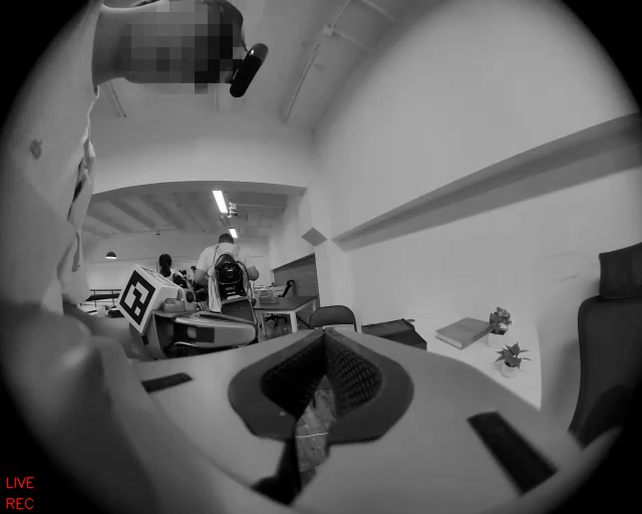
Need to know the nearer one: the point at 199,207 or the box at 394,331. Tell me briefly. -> The box at 394,331 is closer.
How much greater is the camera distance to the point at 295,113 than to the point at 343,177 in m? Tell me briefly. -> It's 0.21m deeper.
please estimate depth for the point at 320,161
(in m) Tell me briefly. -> 1.68m or so.
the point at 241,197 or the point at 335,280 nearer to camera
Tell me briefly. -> That would be the point at 335,280.
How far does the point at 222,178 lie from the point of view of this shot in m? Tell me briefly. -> 1.28m or so.
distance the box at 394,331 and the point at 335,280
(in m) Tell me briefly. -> About 0.94m.
